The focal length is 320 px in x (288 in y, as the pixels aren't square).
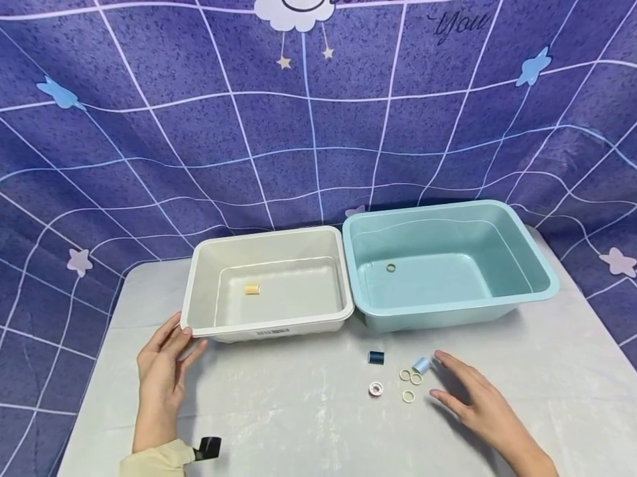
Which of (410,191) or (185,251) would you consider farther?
(185,251)

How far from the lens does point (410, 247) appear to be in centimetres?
72.3

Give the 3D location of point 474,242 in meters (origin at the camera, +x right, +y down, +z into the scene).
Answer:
(0.341, 0.010, 0.686)

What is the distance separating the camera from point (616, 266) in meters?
0.56

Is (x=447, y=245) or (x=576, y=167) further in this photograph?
(x=447, y=245)

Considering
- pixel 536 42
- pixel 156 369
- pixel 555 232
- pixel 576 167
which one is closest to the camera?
pixel 536 42

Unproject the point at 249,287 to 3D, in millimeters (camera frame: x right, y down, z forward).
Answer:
(-150, 120, 696)

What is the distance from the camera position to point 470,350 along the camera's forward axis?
59.5 cm

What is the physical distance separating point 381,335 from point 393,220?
0.845 ft

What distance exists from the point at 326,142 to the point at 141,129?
0.849 ft

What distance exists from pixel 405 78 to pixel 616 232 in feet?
1.69

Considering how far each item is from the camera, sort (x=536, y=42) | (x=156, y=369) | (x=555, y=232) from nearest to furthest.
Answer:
1. (x=536, y=42)
2. (x=156, y=369)
3. (x=555, y=232)

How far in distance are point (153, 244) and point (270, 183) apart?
361 mm

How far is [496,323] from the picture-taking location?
618mm

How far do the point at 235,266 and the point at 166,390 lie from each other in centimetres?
30.2

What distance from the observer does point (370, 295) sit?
2.196 ft

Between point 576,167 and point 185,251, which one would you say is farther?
point 185,251

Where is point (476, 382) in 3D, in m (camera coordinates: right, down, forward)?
(0.237, 0.239, 0.469)

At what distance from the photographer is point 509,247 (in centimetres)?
57.7

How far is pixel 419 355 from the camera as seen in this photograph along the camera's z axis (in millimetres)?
583

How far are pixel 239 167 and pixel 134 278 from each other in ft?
1.54

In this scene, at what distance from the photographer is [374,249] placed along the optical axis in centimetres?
69.9

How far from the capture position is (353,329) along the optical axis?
0.64 m
